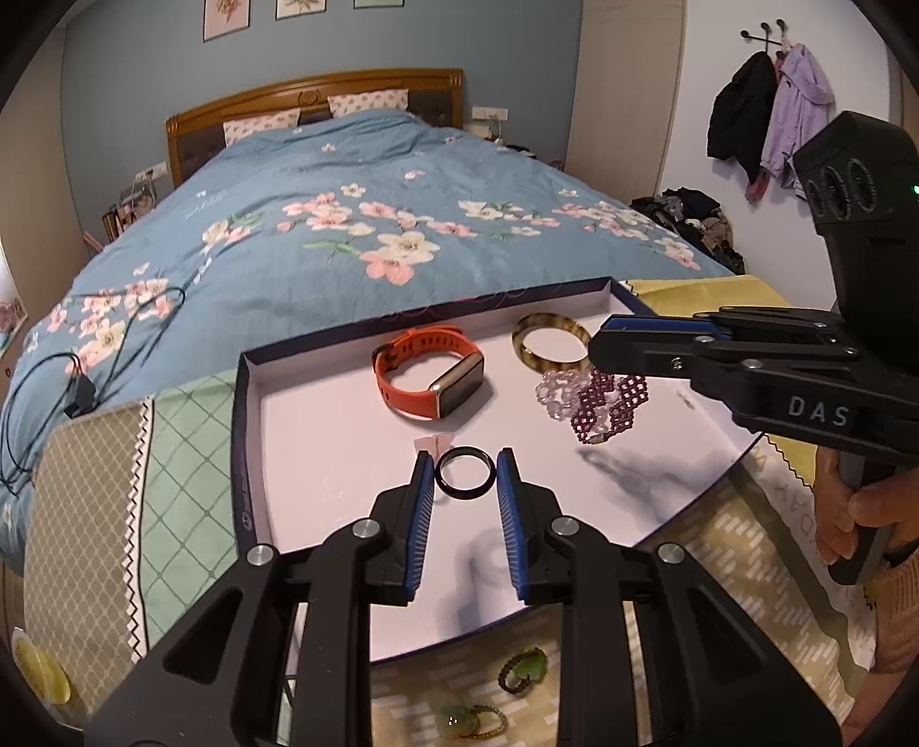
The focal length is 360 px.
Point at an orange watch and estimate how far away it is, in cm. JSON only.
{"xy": [451, 390], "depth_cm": 19.3}
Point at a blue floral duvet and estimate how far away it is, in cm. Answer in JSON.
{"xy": [275, 211], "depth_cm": 55.9}
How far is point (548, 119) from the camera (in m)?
1.992
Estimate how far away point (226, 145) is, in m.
1.270
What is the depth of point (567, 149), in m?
2.186
